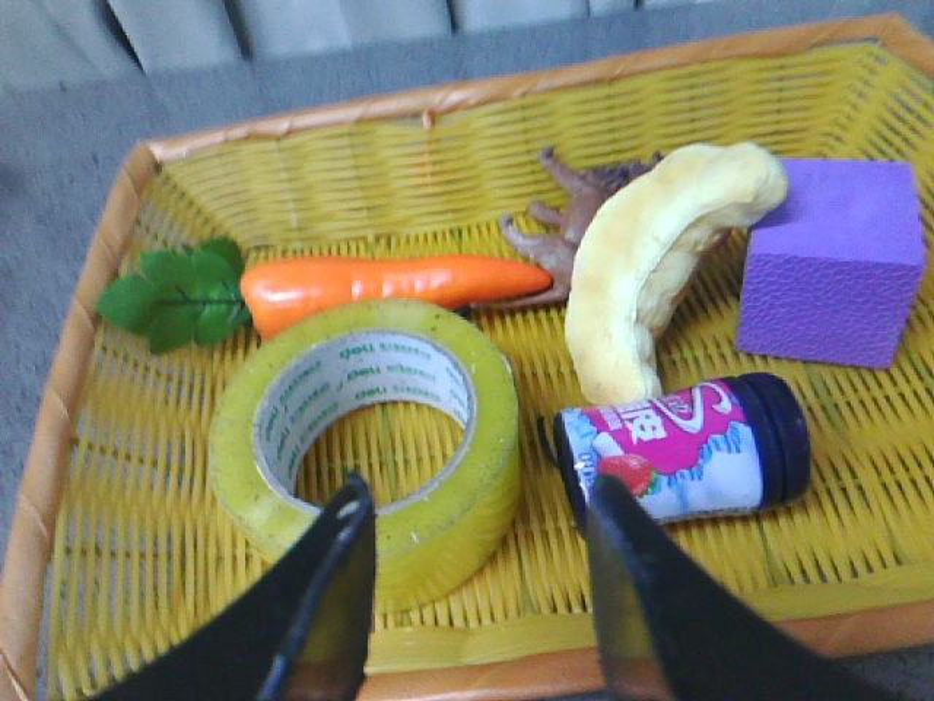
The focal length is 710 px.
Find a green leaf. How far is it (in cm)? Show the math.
Location: (127, 300)
Edge pixels: (117, 325), (142, 276)
Size in pixels = √((142 − 117)² + (325 − 276)²) = 55 px
Real size ≈ 2.4 cm
Distance = focal length × real size ÷ size in pixels = 710 × 2.4 ÷ 55 = 31.0 cm
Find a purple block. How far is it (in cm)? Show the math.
Location: (835, 259)
Edge pixels: (823, 362), (847, 161)
Size in pixels = √((847 − 823)² + (362 − 161)²) = 202 px
Real size ≈ 8.2 cm
Distance = focal length × real size ÷ size in pixels = 710 × 8.2 ÷ 202 = 28.8 cm
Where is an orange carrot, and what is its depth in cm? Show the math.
Location: (283, 291)
Edge pixels: (247, 302), (511, 259)
Size in pixels = √((511 − 247)² + (302 − 259)²) = 267 px
Real size ≈ 12.2 cm
Distance = focal length × real size ÷ size in pixels = 710 × 12.2 ÷ 267 = 32.4 cm
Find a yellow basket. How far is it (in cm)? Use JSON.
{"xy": [413, 171], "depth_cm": 37.8}
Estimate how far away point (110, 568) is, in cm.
24.8
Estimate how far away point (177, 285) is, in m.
0.321
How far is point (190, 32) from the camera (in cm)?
53.7
